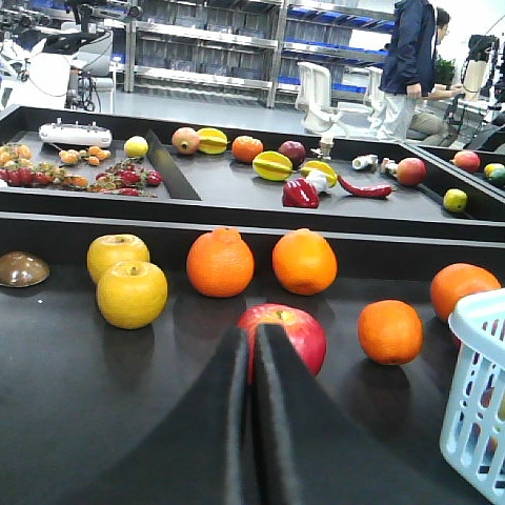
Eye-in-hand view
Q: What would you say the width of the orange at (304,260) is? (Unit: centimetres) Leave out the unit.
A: 9.0
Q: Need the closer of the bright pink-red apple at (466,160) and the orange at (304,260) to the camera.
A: orange
